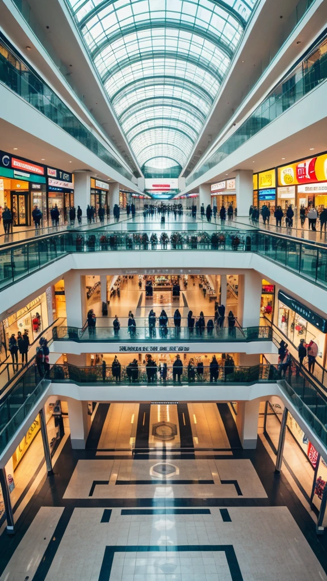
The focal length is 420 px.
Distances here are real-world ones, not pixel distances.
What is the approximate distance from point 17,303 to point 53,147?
6132mm

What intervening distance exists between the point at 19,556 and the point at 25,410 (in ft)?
13.3

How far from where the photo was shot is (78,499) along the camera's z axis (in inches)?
579

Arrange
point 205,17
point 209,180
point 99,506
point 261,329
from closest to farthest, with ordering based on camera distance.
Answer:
point 99,506
point 261,329
point 205,17
point 209,180

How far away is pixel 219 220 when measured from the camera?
27.1m

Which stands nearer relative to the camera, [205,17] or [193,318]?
[193,318]

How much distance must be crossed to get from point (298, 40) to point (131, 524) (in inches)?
675

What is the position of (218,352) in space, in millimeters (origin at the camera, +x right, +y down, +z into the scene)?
(2284, 2568, 17594)

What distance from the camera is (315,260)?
10438 mm

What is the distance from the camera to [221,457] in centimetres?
1756

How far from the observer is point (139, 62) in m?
36.0

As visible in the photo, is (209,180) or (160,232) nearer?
(160,232)

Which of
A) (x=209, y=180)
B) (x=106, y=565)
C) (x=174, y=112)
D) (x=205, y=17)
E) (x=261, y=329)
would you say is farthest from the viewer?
(x=174, y=112)

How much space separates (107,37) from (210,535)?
93.1 feet

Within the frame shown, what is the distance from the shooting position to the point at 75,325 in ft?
63.0

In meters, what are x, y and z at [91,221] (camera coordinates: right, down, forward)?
(-4.16, -4.00, 24.45)

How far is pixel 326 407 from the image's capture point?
997 centimetres

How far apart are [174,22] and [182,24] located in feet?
1.99

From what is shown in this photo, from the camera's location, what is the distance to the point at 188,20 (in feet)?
90.2

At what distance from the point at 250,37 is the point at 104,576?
67.9 ft

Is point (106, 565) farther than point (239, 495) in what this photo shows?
No

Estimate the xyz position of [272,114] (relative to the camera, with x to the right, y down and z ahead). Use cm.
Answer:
(369, -596, 1432)

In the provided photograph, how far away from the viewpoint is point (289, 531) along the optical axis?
13.0 m
